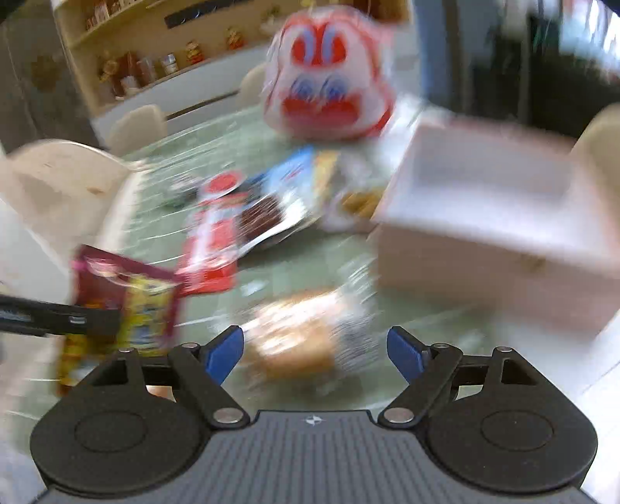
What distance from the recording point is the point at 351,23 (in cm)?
29.3

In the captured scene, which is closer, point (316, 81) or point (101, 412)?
point (101, 412)

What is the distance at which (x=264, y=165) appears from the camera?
41.4cm

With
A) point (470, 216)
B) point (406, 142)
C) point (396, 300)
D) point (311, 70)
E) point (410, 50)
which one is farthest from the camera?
point (410, 50)

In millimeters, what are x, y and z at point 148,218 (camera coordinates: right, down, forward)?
(-245, -66, 375)

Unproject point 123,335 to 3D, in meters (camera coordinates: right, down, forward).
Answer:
(-0.139, 0.053, 0.173)

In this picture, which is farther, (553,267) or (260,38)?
(260,38)

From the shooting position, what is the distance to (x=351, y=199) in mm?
287

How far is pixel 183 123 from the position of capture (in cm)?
117.1

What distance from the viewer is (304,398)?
168 mm

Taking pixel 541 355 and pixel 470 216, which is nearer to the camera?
pixel 541 355

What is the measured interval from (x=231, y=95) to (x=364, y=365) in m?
1.333

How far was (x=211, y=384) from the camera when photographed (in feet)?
0.220

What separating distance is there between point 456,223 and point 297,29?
13.69 inches

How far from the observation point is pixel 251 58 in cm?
102.9

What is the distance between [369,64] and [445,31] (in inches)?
113.18

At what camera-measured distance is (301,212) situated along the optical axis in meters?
0.258

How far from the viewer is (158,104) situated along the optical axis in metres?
1.087

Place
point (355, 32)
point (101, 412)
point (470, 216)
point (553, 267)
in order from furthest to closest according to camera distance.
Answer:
1. point (355, 32)
2. point (470, 216)
3. point (553, 267)
4. point (101, 412)

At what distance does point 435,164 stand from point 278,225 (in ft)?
0.660

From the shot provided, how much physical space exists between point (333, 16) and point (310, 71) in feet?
0.314

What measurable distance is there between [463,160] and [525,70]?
2079mm

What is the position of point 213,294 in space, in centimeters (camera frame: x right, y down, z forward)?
(-8.9, 2.8, 24.6)
